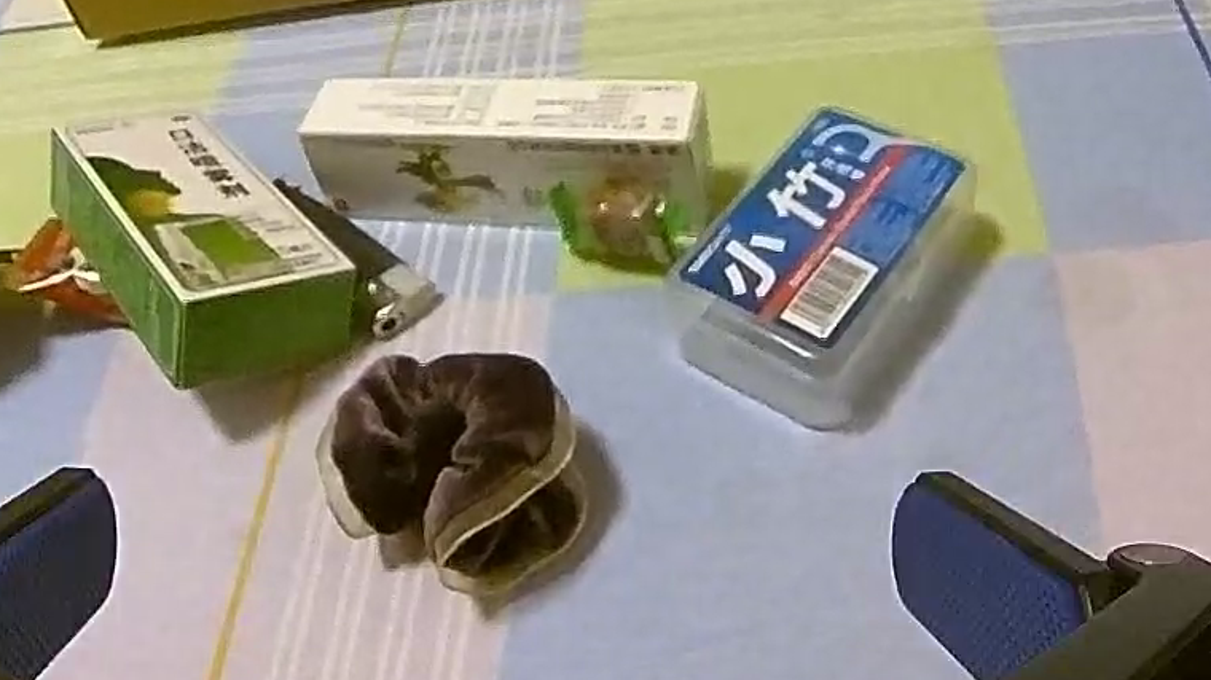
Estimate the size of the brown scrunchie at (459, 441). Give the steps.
True span ~ 5.8 cm
Opposite edges: (450, 354), (450, 585)
Span in pixels = 585 - 354 = 231 px
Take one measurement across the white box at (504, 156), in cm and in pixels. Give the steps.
True span ~ 4.4 cm
Opposite edges: (503, 221), (506, 79)
Span in pixels = sqrt((506 - 503)**2 + (221 - 79)**2) = 142 px
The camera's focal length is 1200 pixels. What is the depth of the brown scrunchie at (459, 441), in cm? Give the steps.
Depth = focal length * true span / span in pixels = 1200 * 5.8 / 231 = 30.1 cm
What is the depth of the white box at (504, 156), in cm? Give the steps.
Depth = focal length * true span / span in pixels = 1200 * 4.4 / 142 = 37.2 cm
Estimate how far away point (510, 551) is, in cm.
28.5
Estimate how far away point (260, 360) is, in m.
0.33
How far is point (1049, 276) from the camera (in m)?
0.31
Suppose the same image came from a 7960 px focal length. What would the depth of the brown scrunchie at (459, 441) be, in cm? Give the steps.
Depth = focal length * true span / span in pixels = 7960 * 5.8 / 231 = 199.9 cm
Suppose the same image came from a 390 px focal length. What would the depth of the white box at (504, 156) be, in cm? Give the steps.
Depth = focal length * true span / span in pixels = 390 * 4.4 / 142 = 12.1 cm
